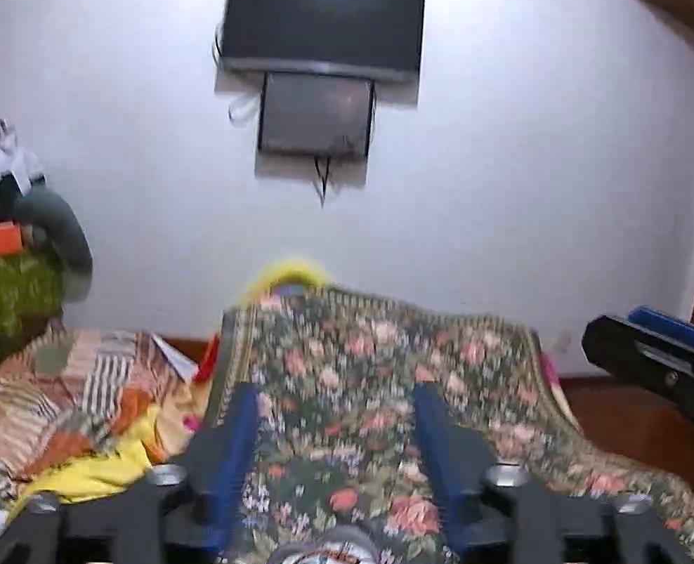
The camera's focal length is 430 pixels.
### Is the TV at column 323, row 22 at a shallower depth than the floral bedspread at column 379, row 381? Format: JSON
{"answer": false}

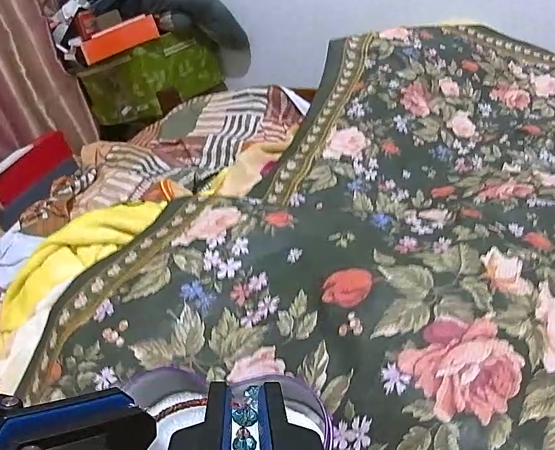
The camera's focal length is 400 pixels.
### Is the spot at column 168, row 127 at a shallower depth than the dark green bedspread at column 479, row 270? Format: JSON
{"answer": false}

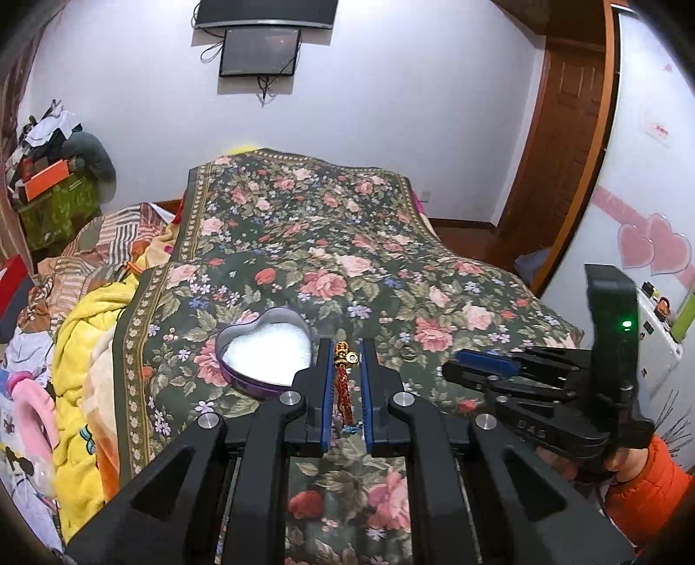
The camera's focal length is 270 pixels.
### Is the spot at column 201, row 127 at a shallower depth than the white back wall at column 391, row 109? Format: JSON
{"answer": true}

